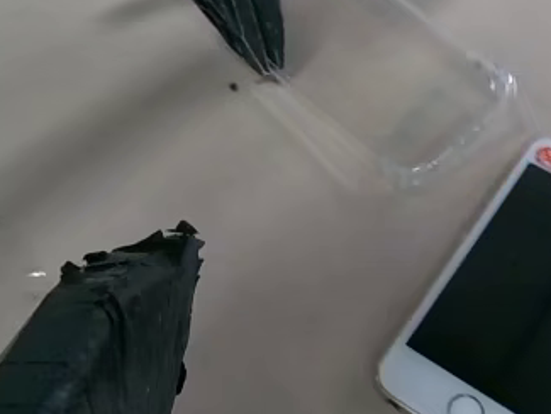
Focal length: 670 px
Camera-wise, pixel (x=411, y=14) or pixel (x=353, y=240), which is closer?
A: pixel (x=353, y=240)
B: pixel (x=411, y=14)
A
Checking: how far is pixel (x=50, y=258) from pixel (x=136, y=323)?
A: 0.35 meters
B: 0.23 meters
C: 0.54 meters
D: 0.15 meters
D
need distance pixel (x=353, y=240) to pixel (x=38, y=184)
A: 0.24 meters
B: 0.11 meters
B
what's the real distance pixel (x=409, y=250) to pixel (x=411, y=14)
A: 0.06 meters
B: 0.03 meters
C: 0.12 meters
C
